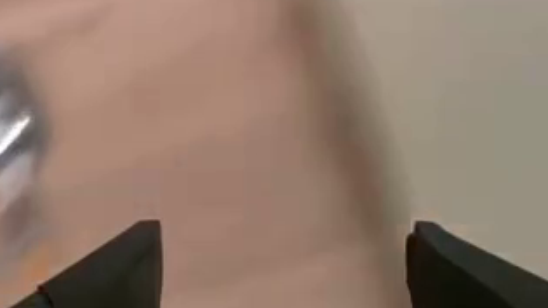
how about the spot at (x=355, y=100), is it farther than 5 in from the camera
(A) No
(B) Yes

B

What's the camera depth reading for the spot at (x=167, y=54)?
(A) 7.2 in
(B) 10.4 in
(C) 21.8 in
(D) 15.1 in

B

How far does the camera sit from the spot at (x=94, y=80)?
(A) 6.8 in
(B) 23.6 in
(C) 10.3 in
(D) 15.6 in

C

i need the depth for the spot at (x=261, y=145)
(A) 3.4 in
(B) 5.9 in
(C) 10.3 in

C

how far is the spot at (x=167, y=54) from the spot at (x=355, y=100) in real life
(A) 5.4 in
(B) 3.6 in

B

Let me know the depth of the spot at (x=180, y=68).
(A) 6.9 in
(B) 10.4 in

B

